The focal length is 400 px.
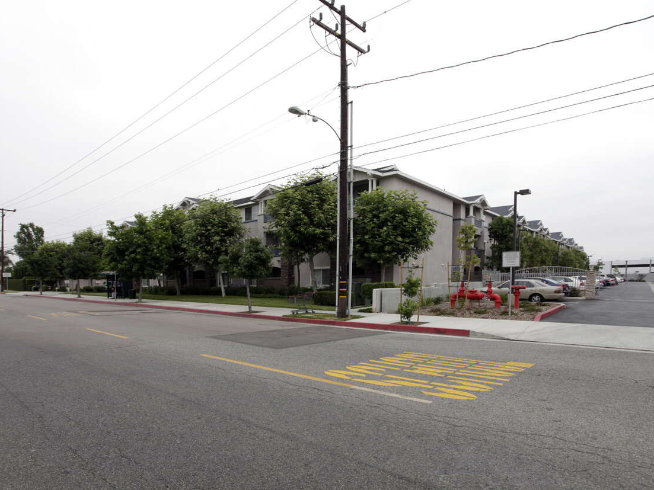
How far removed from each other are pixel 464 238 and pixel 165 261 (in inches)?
910

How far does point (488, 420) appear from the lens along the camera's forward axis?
453cm

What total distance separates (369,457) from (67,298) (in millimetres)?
42227

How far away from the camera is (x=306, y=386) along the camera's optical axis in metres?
5.90

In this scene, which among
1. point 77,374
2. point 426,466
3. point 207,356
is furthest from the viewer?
point 207,356

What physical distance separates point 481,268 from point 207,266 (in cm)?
2834

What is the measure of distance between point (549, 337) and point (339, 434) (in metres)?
9.08

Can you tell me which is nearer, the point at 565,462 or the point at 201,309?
the point at 565,462

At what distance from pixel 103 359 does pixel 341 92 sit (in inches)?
499

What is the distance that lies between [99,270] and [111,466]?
51068 millimetres

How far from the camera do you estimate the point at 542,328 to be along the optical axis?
12.5 m

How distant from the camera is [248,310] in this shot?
842 inches

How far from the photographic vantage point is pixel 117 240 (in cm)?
2965

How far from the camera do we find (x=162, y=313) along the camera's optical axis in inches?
816

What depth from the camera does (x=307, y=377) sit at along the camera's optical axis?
647cm

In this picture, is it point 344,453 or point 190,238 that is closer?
point 344,453

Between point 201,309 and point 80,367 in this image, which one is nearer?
point 80,367

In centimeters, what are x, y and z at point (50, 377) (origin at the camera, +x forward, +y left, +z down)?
(657, 462, 222)

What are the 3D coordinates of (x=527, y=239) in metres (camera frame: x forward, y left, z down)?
(44.18, -21.85, -0.64)

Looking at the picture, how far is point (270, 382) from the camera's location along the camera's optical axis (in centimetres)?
613

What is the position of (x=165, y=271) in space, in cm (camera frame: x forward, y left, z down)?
(3601, 1473, 243)

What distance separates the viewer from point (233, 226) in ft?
110

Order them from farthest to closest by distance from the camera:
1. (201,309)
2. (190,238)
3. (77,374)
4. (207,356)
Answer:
(190,238) → (201,309) → (207,356) → (77,374)
